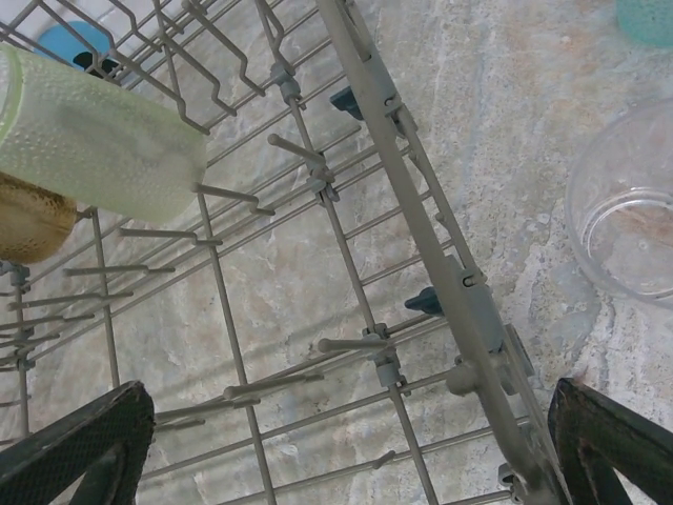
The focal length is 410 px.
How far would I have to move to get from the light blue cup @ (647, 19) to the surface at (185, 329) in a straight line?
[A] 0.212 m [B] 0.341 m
B
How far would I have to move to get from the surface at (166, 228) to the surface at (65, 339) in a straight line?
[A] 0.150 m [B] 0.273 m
A
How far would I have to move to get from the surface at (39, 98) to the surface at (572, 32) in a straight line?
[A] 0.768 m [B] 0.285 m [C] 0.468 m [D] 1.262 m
B
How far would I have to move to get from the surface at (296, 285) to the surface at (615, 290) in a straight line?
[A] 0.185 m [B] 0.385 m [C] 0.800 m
A
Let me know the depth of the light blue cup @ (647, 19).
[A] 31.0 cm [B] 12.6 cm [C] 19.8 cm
C
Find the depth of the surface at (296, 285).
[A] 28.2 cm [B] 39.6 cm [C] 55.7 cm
A
